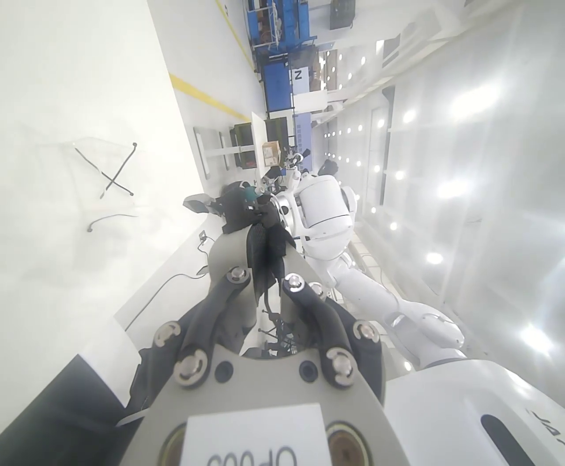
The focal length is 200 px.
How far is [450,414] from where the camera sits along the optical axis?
0.924ft

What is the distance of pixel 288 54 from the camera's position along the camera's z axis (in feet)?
15.98

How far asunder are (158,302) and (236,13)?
5.15 m

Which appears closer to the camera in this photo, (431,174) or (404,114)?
(431,174)

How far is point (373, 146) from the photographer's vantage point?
5890 mm

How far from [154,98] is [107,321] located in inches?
17.25

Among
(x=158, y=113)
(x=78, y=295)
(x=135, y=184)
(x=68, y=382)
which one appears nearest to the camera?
(x=78, y=295)

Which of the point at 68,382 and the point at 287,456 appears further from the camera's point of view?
the point at 68,382

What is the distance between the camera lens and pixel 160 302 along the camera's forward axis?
1300mm

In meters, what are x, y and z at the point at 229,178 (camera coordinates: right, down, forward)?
(-0.579, -0.737, 2.711)

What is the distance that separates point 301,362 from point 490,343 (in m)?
5.60

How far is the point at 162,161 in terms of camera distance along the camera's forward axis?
0.43 m

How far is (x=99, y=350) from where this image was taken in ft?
1.87

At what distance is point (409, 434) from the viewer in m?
0.27

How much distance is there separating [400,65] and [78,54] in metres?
6.39

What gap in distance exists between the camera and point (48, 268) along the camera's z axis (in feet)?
0.73

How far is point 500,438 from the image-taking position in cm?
25.0

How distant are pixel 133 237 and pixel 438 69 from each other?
6181mm

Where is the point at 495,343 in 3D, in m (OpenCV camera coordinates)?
(3.942, 1.978, 3.473)

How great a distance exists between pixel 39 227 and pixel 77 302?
9.9 cm

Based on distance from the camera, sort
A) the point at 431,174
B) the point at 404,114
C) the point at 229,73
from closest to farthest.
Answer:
the point at 229,73, the point at 431,174, the point at 404,114

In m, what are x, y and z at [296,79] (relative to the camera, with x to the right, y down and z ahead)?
(0.675, -4.154, 5.374)
